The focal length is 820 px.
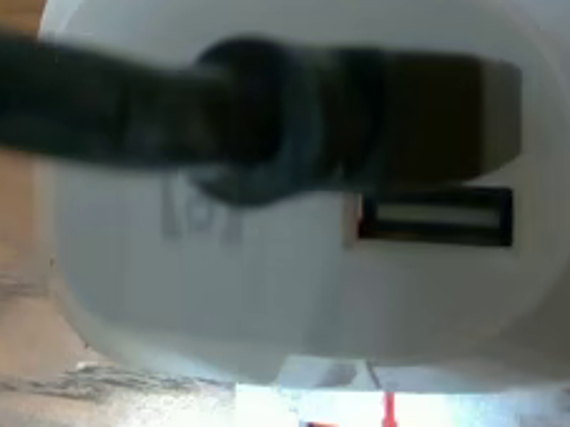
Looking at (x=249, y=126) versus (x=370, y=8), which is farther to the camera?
(x=370, y=8)

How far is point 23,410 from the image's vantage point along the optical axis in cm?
16.0

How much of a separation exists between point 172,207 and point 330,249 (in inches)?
0.64

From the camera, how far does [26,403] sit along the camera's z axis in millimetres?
160

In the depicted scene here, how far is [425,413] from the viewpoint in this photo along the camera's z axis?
0.113 meters

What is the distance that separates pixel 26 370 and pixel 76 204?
0.085 meters

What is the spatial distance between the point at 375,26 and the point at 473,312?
2.7 centimetres

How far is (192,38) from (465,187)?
2.9 cm

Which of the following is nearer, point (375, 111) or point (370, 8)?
point (375, 111)

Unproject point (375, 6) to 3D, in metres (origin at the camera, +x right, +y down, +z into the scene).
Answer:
(0.008, -0.018, 0.072)

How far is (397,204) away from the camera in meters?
0.077

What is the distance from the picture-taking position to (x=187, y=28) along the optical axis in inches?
3.06

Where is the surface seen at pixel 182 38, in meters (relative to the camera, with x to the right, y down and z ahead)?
(-0.010, -0.017, 0.078)

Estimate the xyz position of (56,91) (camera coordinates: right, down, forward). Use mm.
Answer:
(-10, -5, 33)

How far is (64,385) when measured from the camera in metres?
0.157

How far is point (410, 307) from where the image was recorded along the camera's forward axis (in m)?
0.078

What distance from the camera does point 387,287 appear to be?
0.078 metres

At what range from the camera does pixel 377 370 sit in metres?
0.080
